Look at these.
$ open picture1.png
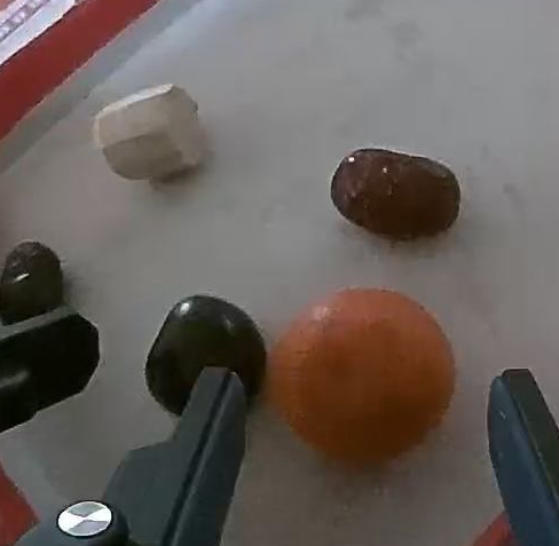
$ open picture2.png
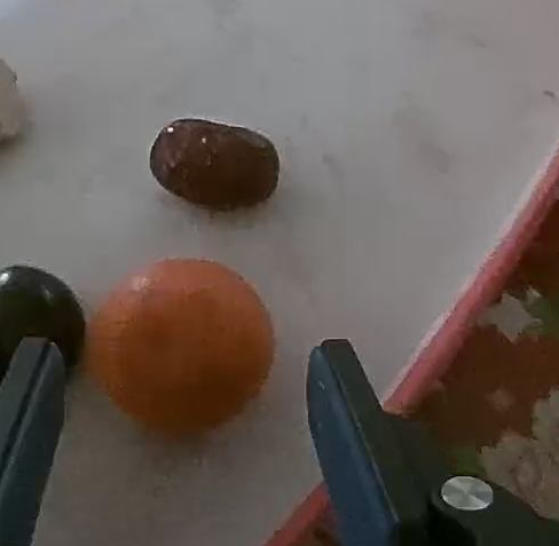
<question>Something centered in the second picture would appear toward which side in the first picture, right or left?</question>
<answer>right</answer>
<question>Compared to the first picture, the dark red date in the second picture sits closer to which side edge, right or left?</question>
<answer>left</answer>
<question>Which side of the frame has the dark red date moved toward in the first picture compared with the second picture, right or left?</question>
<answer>right</answer>
